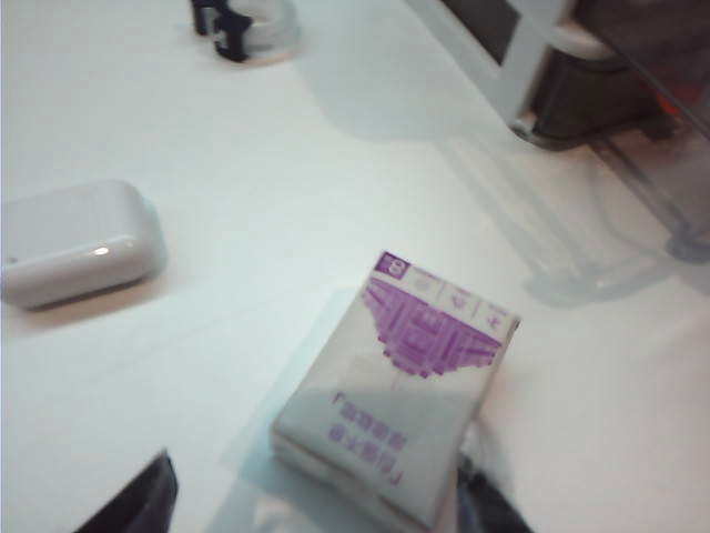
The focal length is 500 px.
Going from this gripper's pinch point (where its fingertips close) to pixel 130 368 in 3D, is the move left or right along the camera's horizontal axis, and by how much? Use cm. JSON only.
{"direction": "left", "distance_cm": 7.3}

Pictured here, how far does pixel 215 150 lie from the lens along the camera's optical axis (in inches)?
9.26

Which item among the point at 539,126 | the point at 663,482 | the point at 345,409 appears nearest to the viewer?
the point at 345,409

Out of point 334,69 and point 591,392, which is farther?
point 334,69

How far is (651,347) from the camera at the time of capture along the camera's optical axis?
0.664ft

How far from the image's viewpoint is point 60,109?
239mm

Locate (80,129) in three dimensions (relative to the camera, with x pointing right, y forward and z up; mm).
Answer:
(-131, 234, 64)

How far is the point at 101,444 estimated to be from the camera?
0.16 m

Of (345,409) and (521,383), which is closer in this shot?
(345,409)

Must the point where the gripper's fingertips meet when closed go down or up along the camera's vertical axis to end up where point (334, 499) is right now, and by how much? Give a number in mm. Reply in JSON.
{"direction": "down", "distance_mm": 36}

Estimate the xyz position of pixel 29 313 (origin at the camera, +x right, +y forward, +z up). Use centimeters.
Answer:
(-12.2, 18.4, -1.7)

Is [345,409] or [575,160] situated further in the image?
[575,160]

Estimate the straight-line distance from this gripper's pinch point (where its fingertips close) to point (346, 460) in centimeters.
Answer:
4.8

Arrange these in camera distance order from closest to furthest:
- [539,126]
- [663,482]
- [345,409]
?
[345,409] < [663,482] < [539,126]

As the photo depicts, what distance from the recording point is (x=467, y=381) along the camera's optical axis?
0.509 feet

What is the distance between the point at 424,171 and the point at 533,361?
10.1cm

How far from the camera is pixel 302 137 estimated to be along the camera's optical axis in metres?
0.24

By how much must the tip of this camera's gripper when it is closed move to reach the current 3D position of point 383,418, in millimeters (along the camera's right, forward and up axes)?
(15, 51, -6)

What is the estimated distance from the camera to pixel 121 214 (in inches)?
7.37

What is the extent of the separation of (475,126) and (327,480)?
19.0 centimetres

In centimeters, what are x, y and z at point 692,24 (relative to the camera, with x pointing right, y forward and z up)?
(14.8, 22.6, 10.9)

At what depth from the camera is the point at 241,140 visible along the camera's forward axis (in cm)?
24.0

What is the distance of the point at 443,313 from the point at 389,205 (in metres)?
0.08

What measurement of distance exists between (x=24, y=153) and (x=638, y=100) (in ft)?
0.97

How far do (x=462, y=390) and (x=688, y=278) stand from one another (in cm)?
13.6

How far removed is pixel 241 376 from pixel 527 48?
192 mm

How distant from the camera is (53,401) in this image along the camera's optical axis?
16.9 centimetres
